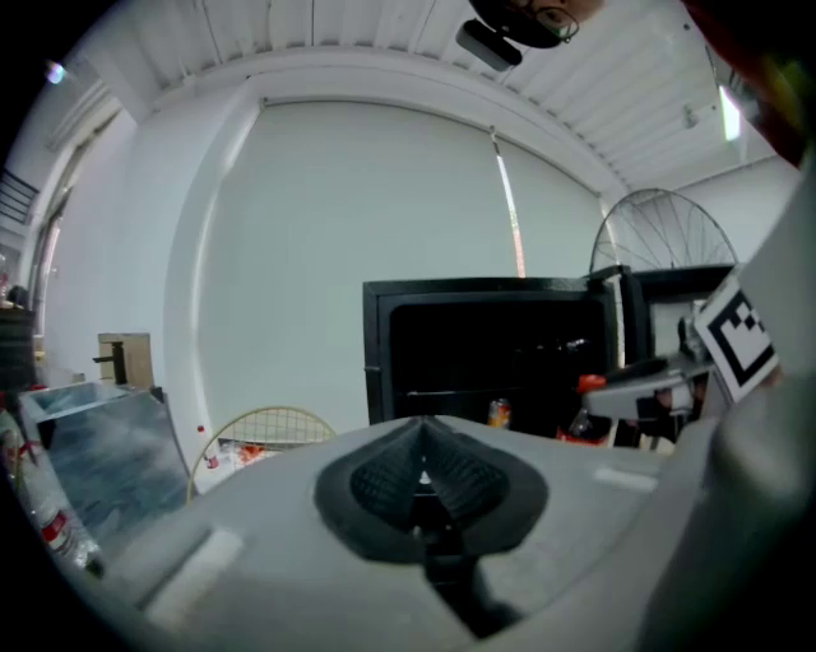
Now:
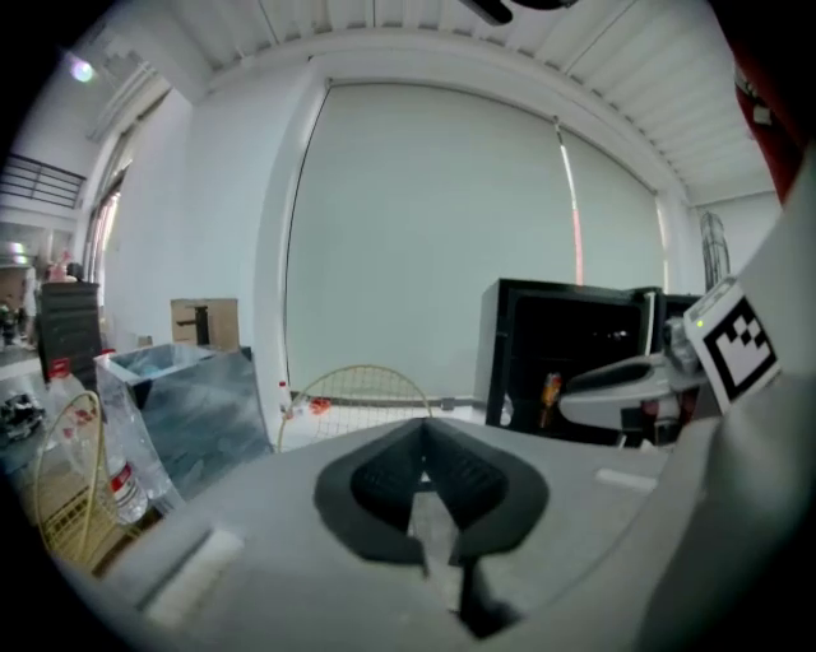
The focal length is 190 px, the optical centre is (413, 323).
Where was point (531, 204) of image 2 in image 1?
[462, 214]
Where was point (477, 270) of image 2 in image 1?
hidden
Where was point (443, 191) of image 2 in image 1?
[363, 208]
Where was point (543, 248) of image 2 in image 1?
[480, 259]
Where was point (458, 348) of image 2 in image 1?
hidden
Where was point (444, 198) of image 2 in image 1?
[365, 214]
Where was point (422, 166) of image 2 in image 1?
[343, 184]
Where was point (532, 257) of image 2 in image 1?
[467, 270]
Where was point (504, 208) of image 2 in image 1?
[432, 220]
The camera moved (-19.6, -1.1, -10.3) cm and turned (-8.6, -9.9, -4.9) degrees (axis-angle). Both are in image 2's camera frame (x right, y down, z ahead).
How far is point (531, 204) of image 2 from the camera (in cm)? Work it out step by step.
Match in image 1: (462, 214)
Lens distortion: too large to triangulate
Estimated depth ~ 88.2 cm
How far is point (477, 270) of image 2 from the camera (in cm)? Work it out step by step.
Match in image 1: hidden, so can't triangulate
Estimated depth ~ 91.0 cm
